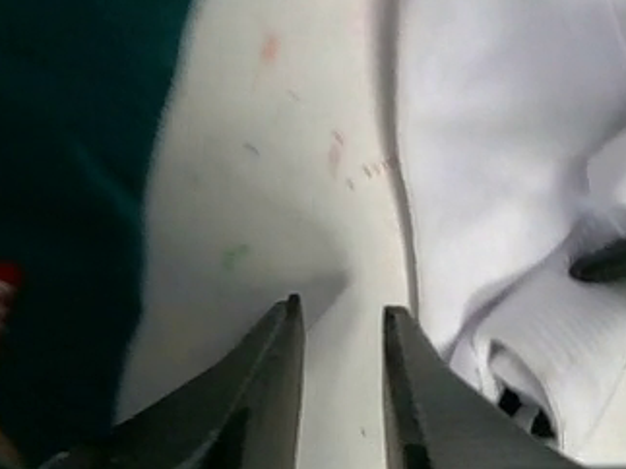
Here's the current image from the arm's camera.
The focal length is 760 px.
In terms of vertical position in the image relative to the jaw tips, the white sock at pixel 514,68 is further up.
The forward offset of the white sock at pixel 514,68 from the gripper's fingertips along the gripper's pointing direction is 3in.
